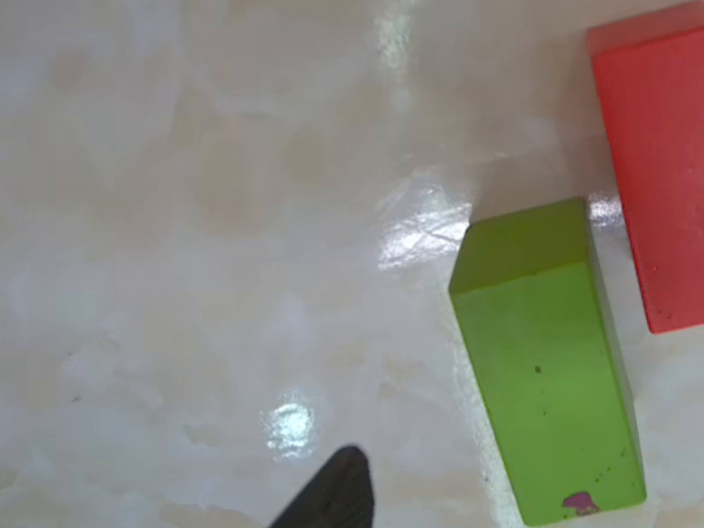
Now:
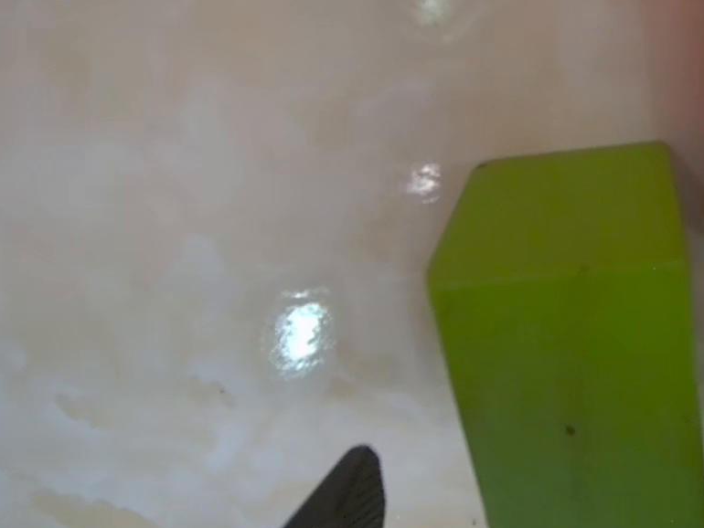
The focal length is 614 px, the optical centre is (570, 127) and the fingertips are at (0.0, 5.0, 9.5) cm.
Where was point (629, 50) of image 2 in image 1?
[554, 145]
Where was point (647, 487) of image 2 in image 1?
[586, 395]
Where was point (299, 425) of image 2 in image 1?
[359, 422]
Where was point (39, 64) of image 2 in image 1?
[185, 196]
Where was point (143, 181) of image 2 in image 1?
[252, 264]
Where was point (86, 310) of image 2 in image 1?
[209, 358]
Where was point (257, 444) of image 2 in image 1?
[328, 442]
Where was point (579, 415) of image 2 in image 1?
[542, 358]
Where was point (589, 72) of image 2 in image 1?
[532, 161]
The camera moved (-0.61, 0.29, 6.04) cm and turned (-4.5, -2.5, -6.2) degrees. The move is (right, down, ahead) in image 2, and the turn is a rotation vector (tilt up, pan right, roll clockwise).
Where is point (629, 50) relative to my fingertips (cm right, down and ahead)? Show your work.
Same point in image 1: (554, 145)
Lens distortion: small
Without the rotation = (554, 145) rotated by (4.5, 2.5, 6.2) degrees = (582, 96)
Disparity in x = 582 − 629 = -47 px
Pixels from centre = 582 − 570 = 12 px
Depth = (focal length × move right − pixels from centre × move ahead) ÷ disparity = (614 × (-0.61) − 12 × 6.04) ÷ (-47) = (-374.54 − 72.48) ÷ (-47) = -447.02 ÷ (-47) = 9.5 cm
Right of the camera = (x − centre x) × depth ÷ focal length = (629 − 570) × 9.5 ÷ 614 = 0.9 cm
Down from the camera = (y − centre y) × depth ÷ focal length = (50 − 127) × 9.5 ÷ 614 = -1.2 cm
From the fingertips = (right, down, depth) − fingertips = (0.9, -1.2, 9.5) − (0.0, 5.0, 9.5) = (0.9, -6.2, 0.0) cm
Between the fingers? no
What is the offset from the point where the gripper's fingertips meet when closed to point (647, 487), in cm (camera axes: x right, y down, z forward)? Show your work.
Same point in image 1: (586, 395)
Lens distortion: small
Without the rotation = (586, 395) rotated by (4.5, 2.5, 6.2) degrees = (586, 341)
Disparity in y = 341 − 487 = -146 px
Pixels from centre = 341 − 127 = 214 px
Depth = (focal length × move down − pixels from centre × move ahead) ÷ disparity = (614 × 0.29 − 214 × 6.04) ÷ (-146) = (178.06 − 1292.56) ÷ (-146) = -1114.5 ÷ (-146) = 7.6 cm
Right of the camera ≈ 1.0 cm
Down from the camera ≈ 4.2 cm
From the fingertips = (right, down, depth) − fingertips = (1.0, 4.2, 7.6) − (0.0, 5.0, 9.5) = (1.0, -0.8, -1.9) cm
Between the fingers? maybe
